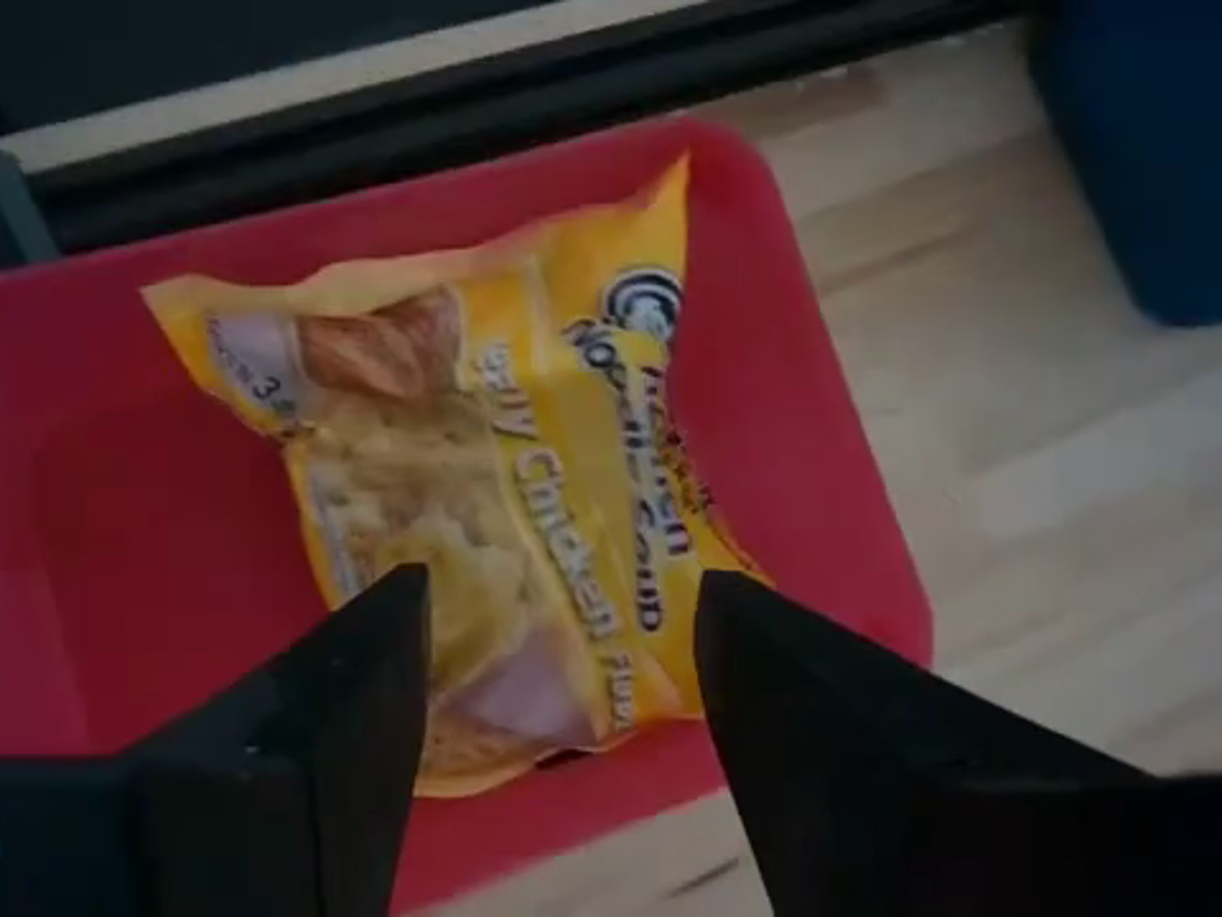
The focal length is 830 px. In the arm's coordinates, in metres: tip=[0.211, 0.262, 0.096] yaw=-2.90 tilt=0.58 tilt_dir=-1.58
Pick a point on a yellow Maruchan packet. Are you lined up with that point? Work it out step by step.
Yellow Maruchan packet: at (451, 380)
Going straight down, the gripper lands at: (477, 627)
Error right in the picture ~ -0.013 m
Error up in the picture ~ 0.043 m
Picture right, in the arm's axes = (cos(yaw), sin(yaw)) = (cos(-2.90), sin(-2.90)) = (-0.971, -0.239)
Picture up, in the arm's axes = (-sin(yaw), cos(yaw)) = (0.239, -0.971)
Move = error right * picture right + error up * picture up = -0.013 * (-0.971, -0.239) + 0.043 * (0.239, -0.971) = (0.023, -0.039) m
Goal = tip + move = (0.211, 0.262) + (0.023, -0.039) = (0.234, 0.223) m
Length of the move = sqrt(0.023**2 + (-0.039)**2) = 0.045 m
Lined up (within 0.02 m)? 0.045 >= 0.02, so no
